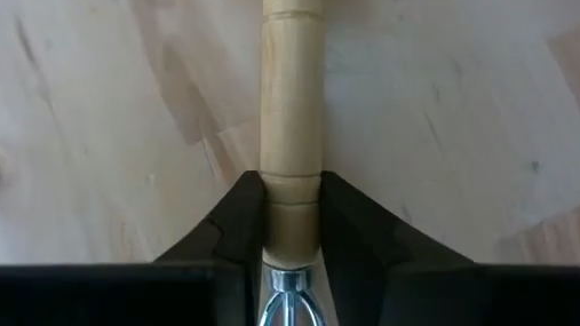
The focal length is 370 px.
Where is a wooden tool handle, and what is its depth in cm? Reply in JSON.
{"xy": [293, 33], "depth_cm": 9.2}
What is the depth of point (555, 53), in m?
0.101
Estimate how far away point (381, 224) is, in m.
0.072
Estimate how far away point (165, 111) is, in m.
0.105
